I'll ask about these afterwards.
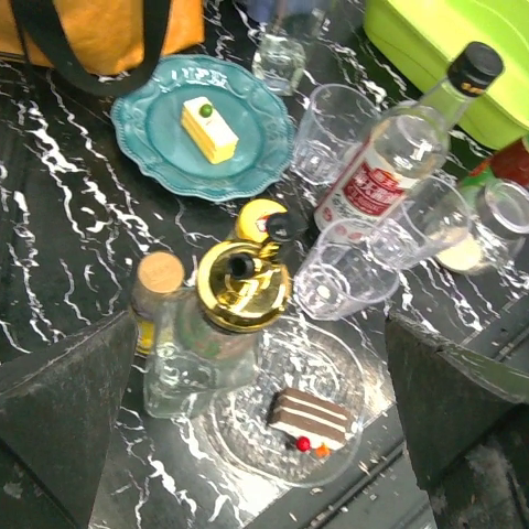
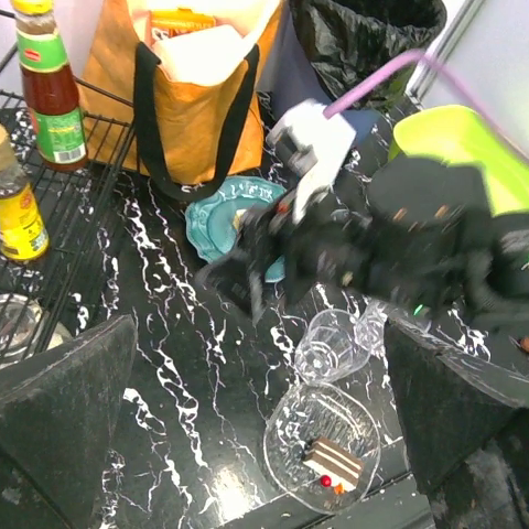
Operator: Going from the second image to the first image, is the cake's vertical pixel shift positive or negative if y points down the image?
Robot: Negative
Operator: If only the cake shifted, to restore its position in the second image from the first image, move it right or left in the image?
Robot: Right
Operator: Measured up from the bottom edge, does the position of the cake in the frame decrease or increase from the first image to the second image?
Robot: Decrease
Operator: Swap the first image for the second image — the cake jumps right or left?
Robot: Right
